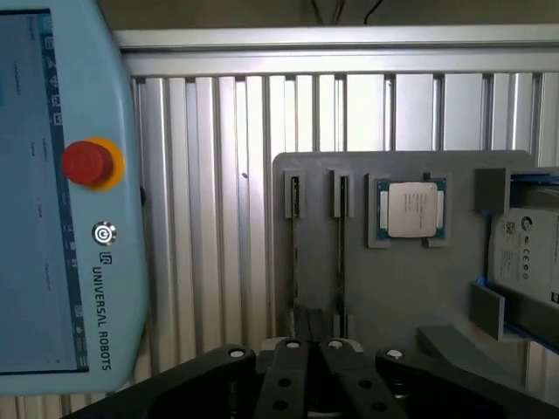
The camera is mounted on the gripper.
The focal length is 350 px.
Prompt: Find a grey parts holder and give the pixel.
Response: (394, 296)

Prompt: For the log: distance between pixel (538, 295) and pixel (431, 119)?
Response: Roughly 6 inches.

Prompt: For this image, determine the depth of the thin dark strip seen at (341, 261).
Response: Roughly 11 inches.

